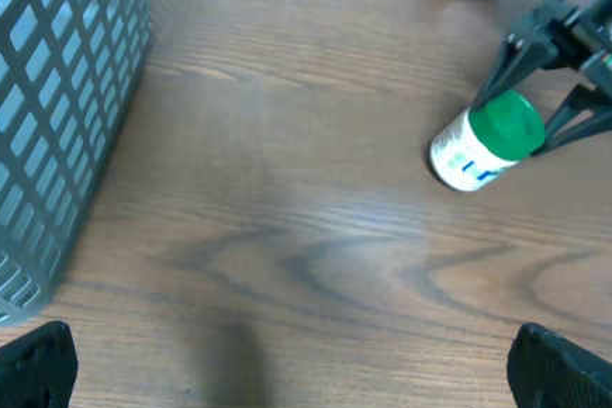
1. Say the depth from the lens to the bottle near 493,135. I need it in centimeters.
Roughly 38cm.
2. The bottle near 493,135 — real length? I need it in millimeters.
Roughly 104mm.
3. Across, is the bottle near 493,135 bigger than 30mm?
Yep.
